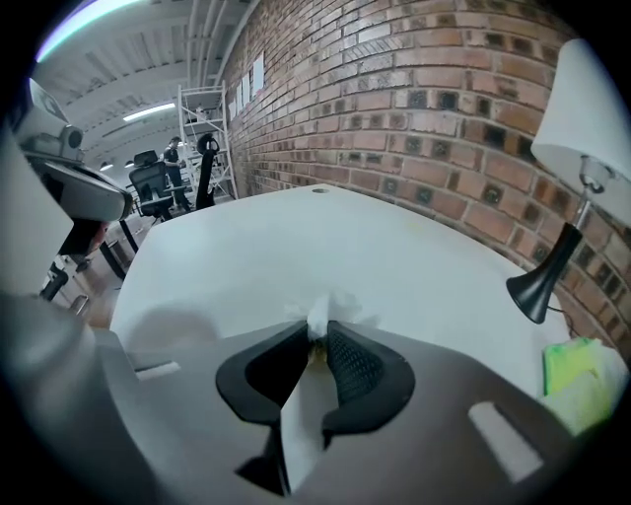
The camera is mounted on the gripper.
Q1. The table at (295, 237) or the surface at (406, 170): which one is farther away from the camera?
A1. the surface at (406, 170)

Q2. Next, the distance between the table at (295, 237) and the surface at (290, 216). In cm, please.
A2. around 8.5 centimeters

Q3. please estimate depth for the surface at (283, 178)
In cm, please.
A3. around 83.5 centimeters

